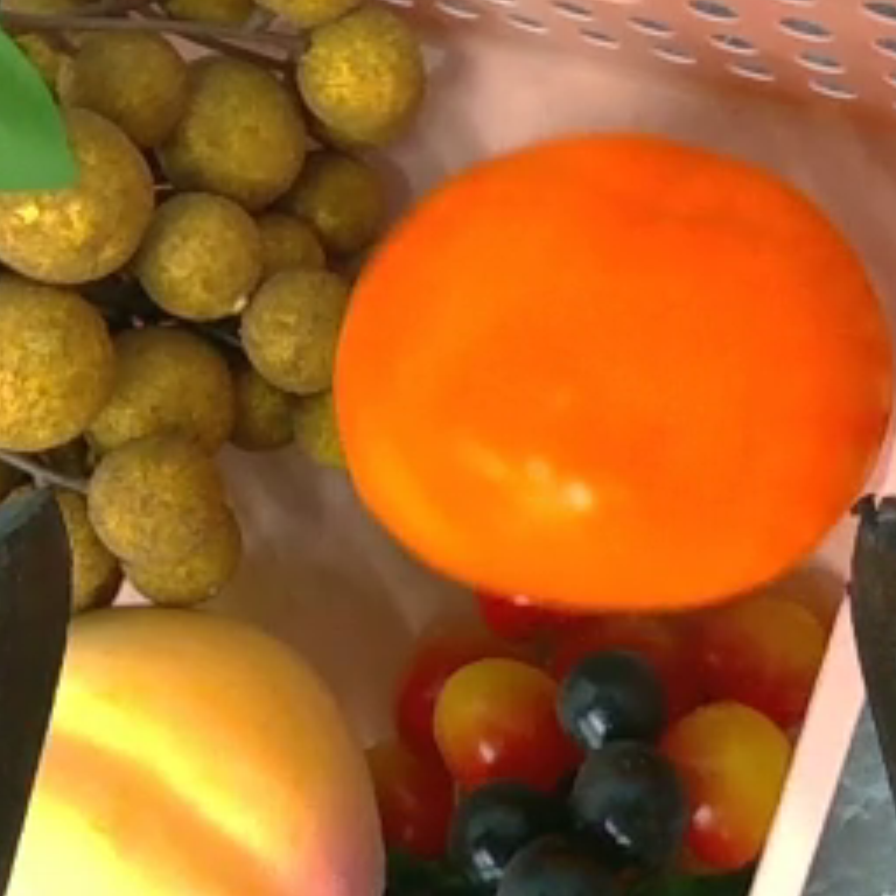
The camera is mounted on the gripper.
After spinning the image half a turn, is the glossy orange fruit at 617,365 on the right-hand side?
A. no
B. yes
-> A.
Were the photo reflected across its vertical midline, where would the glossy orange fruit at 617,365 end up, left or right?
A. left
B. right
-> A.
